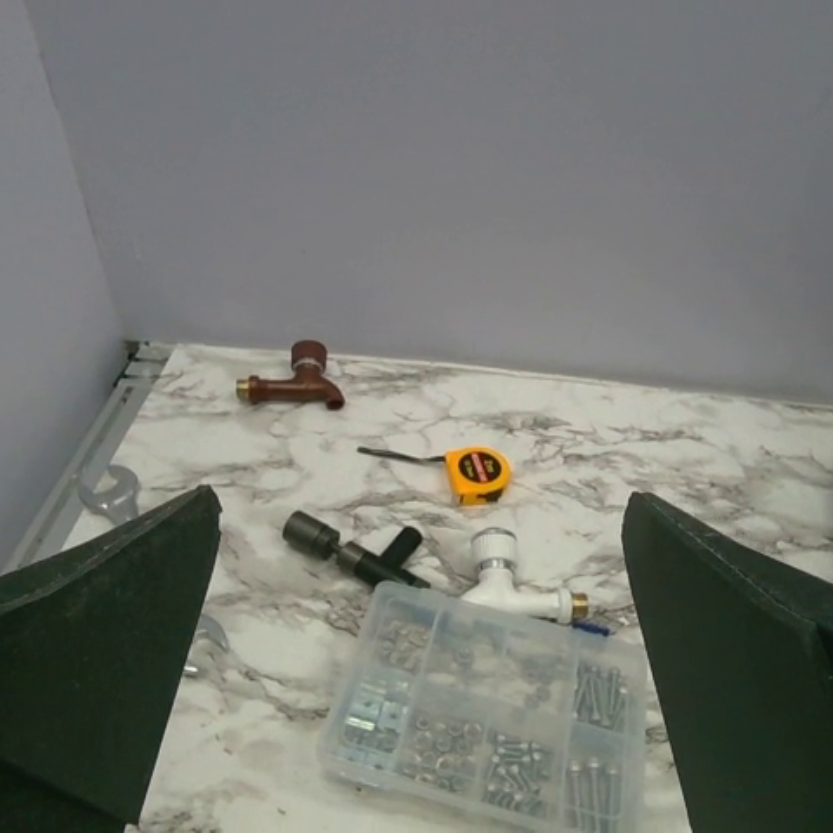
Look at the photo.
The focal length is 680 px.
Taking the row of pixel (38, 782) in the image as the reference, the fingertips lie above it.
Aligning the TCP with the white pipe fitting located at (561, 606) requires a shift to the right.
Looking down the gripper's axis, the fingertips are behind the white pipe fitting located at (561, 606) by 5.8 in.
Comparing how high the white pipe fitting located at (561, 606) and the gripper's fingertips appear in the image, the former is lower.
